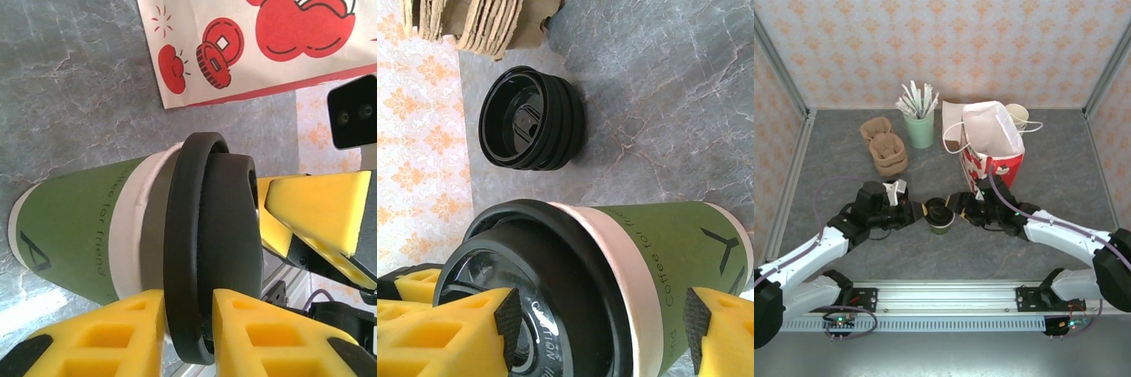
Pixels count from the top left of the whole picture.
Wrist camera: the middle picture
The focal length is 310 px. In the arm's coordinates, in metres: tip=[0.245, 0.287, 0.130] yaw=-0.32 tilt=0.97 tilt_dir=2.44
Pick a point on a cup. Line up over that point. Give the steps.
Cup: at (677, 258)
Spot straight below the gripper: (624, 293)
Error right in the picture ≈ -0.005 m (measured parallel to the ground, though from here the point appears right of the landing spot)
Error up in the picture ≈ 0.003 m
Picture right, in the arm's axes = (cos(yaw), sin(yaw)) = (cos(-0.32), sin(-0.32)) = (0.949, -0.315)
Picture up, in the arm's axes = (-sin(yaw), cos(yaw)) = (0.315, 0.949)
Move = error right * picture right + error up * picture up = -0.005 * (0.949, -0.315) + 0.003 * (0.315, 0.949) = (-0.004, 0.004) m
Goal = tip + move = (0.245, 0.287) + (-0.004, 0.004) = (0.241, 0.291) m
Distance to move = sqrt((-0.004)^2 + 0.004^2) = 0.006 m
Lined up before the move (within 0.02 m)? 0.006 < 0.02, so yes
